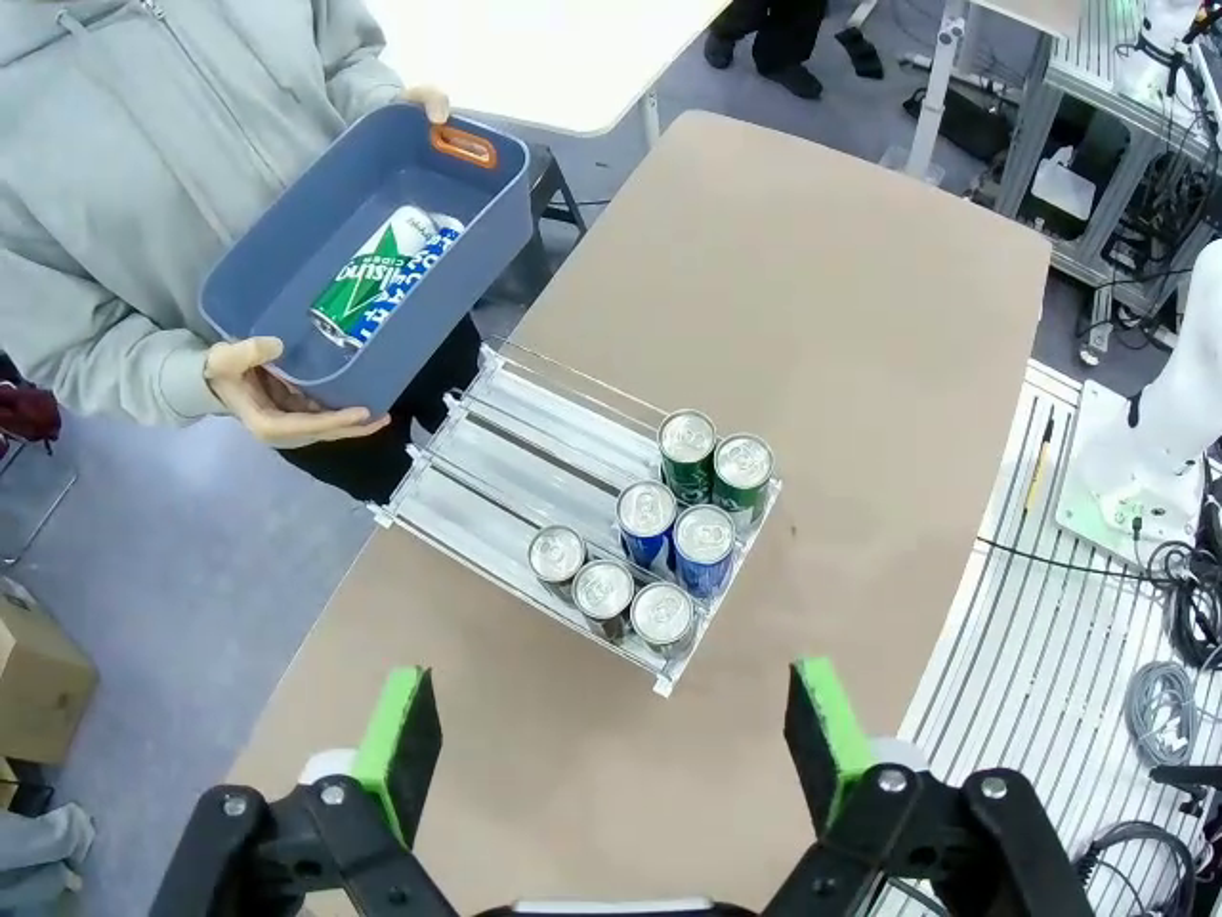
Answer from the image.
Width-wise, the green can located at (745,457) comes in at 4.6 cm.
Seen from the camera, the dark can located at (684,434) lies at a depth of 60.0 cm.
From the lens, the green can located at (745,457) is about 58.3 cm away.
